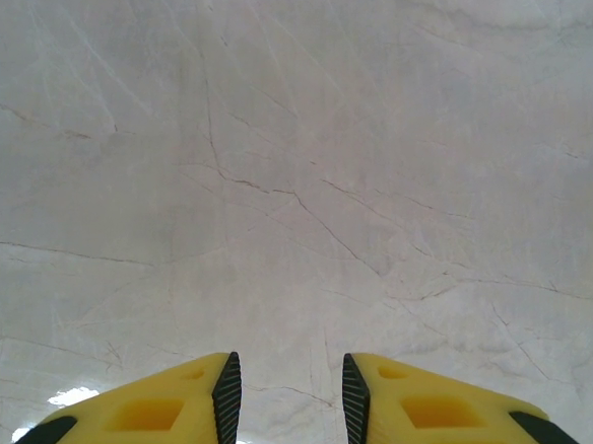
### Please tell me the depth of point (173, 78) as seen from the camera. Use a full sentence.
The depth of point (173, 78) is 17.3 cm.

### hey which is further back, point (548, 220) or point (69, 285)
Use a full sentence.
Comparing how far point (548, 220) and point (69, 285) are from the camera, the farther is point (548, 220).

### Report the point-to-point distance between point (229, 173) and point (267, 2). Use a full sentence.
Taking depth into account, point (229, 173) and point (267, 2) are 8.3 cm apart.

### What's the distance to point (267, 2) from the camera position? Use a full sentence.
As far as I can tell, point (267, 2) is 18.6 cm from the camera.

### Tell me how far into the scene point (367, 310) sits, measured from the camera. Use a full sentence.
The z-distance from the camera to point (367, 310) is 19.8 cm.

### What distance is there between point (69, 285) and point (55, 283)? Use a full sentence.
The 3D distance between point (69, 285) and point (55, 283) comes to 0.5 cm.

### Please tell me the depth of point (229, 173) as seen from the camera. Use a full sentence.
The distance from the camera to point (229, 173) is 18.0 cm.

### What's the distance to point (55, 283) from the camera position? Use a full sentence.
Looking through the camera, point (55, 283) is about 15.9 cm away.

